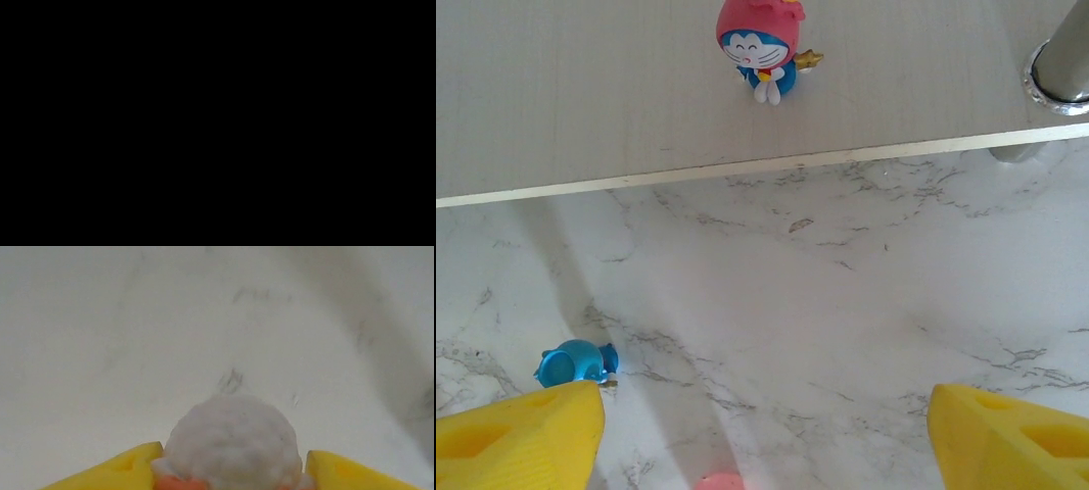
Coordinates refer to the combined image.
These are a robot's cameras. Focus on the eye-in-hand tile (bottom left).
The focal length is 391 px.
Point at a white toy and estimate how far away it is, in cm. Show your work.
Pixel: (231, 432)
Endpoints: (155, 479), (297, 451)
Apparent size = sqrt((297 - 155)**2 + (479 - 451)**2) = 145 px
True size ~ 3.0 cm
Depth = focal length * true size / apparent size = 391 * 3.0 / 145 = 8.1 cm
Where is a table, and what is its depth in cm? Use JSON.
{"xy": [69, 334], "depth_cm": 15.5}
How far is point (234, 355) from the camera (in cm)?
15.8
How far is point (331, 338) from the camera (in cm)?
16.1
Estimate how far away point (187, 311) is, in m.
0.158
